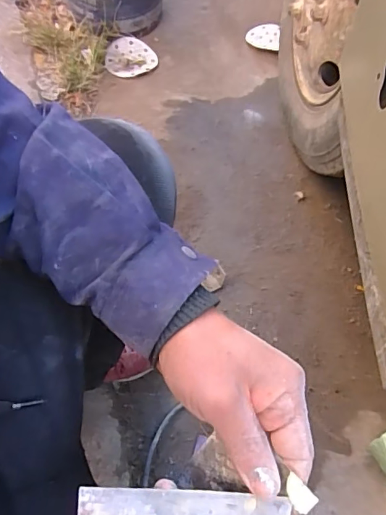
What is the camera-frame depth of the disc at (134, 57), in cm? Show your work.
Edge pixels: (104, 59), (158, 59)
Physical size across the line of sight ≈ 15.0 cm
Apparent size = 158 − 104 = 54 px
Focal length ≈ 460 px
Depth = focal length × physical size ÷ apparent size = 460 × 15.0 ÷ 54 = 127.8 cm
